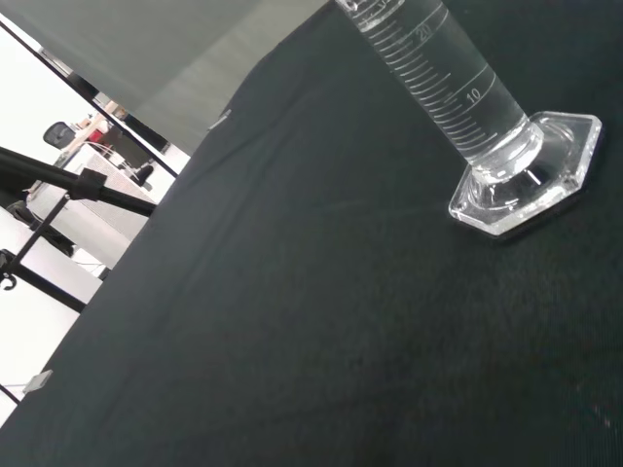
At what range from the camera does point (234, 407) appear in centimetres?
26.9

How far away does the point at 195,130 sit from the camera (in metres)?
2.619

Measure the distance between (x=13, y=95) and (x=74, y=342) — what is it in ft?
20.705

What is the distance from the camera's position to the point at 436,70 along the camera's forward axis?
0.647 feet

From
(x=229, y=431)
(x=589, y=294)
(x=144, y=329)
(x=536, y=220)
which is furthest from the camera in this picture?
(x=144, y=329)

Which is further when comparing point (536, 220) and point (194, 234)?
point (194, 234)

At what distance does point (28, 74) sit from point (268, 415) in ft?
21.944

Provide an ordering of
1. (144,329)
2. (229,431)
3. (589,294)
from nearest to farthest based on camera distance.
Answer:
1. (589,294)
2. (229,431)
3. (144,329)

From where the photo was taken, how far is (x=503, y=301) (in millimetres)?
193

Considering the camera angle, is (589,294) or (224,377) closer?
(589,294)

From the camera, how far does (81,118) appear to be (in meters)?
6.291

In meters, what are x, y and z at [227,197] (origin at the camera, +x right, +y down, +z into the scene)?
(-0.076, -0.032, 0.522)

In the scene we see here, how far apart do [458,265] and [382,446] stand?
2.85 inches

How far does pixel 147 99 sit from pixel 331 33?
199.9cm

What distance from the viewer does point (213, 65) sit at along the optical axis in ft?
7.204

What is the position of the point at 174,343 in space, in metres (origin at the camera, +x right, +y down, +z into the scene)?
(-0.088, 0.069, 0.375)

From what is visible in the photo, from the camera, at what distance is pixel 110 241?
2913mm

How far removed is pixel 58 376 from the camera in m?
0.515

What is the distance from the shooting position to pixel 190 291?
0.422m

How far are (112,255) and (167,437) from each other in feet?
9.259

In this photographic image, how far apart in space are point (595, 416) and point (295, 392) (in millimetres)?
125

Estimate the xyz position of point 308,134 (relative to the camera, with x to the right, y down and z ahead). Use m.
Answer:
(-0.005, -0.080, 0.474)

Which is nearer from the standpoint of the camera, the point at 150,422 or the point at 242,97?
the point at 150,422
